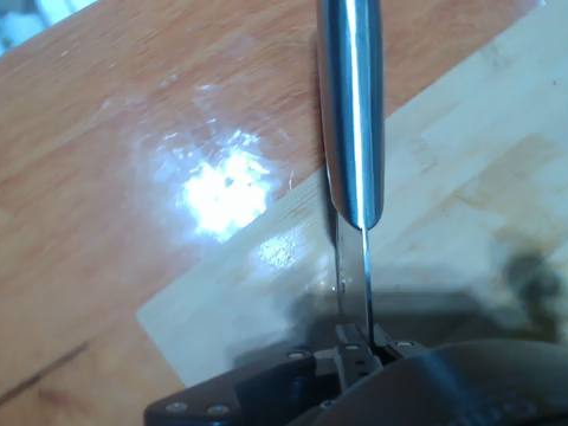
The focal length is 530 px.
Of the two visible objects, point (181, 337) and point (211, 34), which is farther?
point (211, 34)

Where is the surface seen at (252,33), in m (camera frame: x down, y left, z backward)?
(-0.106, 0.019, -0.318)

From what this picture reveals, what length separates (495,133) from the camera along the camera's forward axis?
30.3cm

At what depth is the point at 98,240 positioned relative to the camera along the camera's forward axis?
0.312m

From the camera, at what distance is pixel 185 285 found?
0.297 metres

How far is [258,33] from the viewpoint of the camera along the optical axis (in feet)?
1.043

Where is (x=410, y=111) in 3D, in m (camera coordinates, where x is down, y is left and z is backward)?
(-0.057, -0.070, -0.302)

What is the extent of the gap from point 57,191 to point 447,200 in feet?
0.737

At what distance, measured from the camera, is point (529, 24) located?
30.6 centimetres

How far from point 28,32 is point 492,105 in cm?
27.2

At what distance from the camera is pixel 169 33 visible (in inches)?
12.45

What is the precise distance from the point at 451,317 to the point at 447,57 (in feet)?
0.495

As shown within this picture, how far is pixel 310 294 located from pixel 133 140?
13.7cm

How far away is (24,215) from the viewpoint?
1.020ft

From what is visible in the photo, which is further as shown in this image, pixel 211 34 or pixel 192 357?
pixel 211 34

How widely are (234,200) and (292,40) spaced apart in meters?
0.101

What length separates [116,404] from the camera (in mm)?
310

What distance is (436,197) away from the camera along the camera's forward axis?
30.1cm

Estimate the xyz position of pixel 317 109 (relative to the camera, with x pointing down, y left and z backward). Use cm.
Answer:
(-6.1, -2.0, -31.7)

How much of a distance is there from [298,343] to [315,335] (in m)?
0.010
